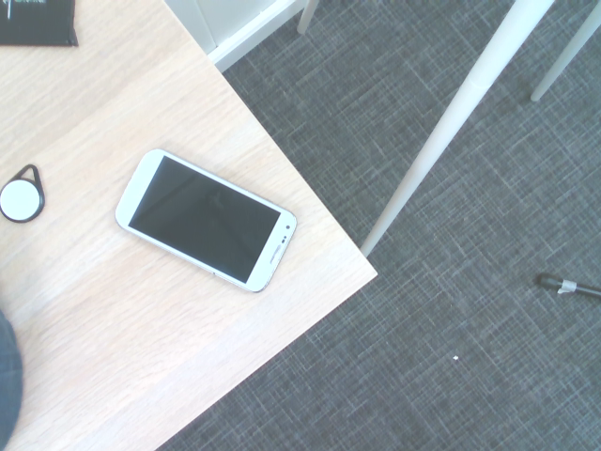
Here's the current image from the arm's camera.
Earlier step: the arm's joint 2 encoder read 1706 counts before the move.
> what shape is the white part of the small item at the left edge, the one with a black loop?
Round, like a disc
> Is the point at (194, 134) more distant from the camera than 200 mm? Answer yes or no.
Yes
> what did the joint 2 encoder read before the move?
1706 counts
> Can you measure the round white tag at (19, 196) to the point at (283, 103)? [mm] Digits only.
766
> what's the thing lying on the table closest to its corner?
It's a white smartphone with its screen off.
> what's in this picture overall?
A wrist-camera view of the corner of a light wood table with a few items on it, above a dark grey textured floor.
